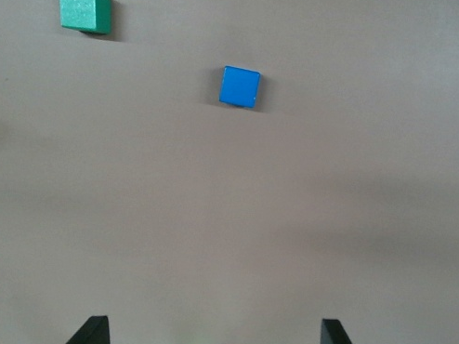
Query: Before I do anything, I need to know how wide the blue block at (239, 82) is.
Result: Around 1.9 in
